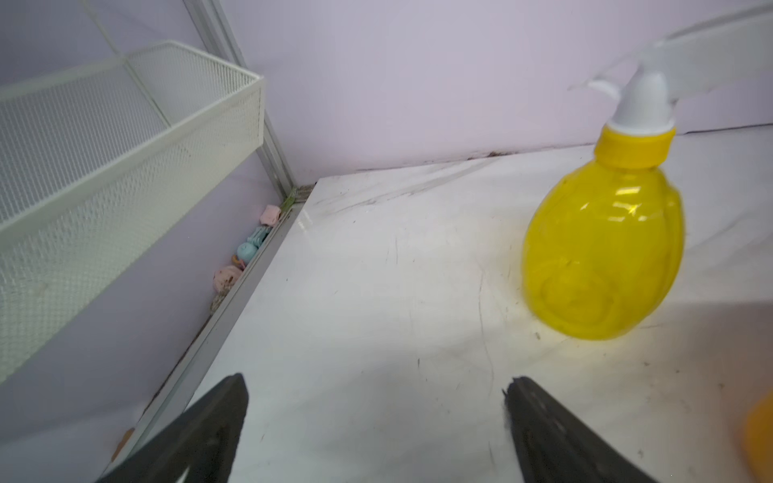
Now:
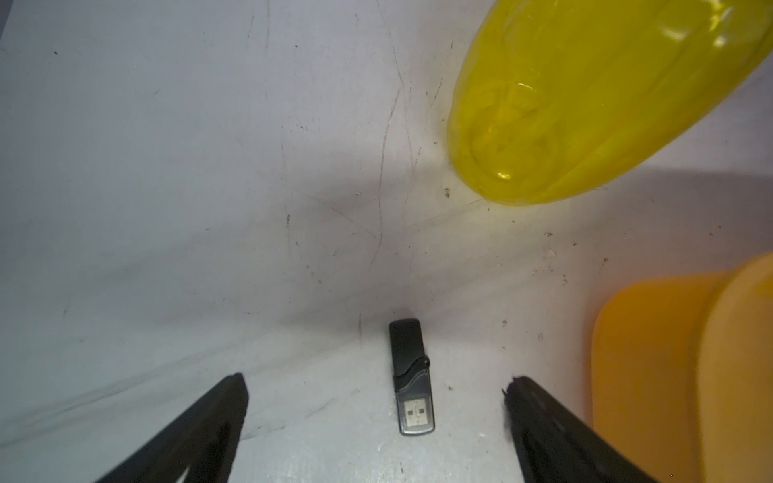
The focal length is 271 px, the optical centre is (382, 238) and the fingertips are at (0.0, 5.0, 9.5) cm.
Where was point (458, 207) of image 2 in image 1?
[550, 346]
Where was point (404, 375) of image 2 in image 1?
out of view
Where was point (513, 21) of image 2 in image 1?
[542, 228]
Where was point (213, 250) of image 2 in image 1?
[366, 387]
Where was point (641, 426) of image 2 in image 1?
out of view
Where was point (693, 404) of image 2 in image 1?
out of view
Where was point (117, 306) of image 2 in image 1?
[297, 433]
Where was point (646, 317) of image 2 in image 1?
out of view
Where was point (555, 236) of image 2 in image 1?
[653, 365]
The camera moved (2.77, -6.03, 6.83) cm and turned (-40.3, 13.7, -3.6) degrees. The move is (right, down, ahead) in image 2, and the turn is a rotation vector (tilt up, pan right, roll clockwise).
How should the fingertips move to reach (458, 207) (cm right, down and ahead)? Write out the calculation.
Match in image 1: (550, 346)
Lens distortion: small, but non-square pixels can throw off triangulation
Depth ≈ 16.3 cm
Right of the camera ≈ 4.6 cm
Down from the camera ≈ -1.7 cm
From the fingertips = (right, down, depth) - fingertips = (4.6, -1.7, 16.3) - (0.0, 5.0, 9.5) = (4.6, -6.7, 6.8) cm
Between the fingers? no
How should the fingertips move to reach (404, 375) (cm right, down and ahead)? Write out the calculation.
Match in image 1: out of view, so can't triangulate
Depth ≈ 14.3 cm
Right of the camera ≈ 1.2 cm
Down from the camera ≈ 6.8 cm
From the fingertips = (right, down, depth) - fingertips = (1.2, 6.8, 14.3) - (0.0, 5.0, 9.5) = (1.2, 1.8, 4.8) cm
Between the fingers? no
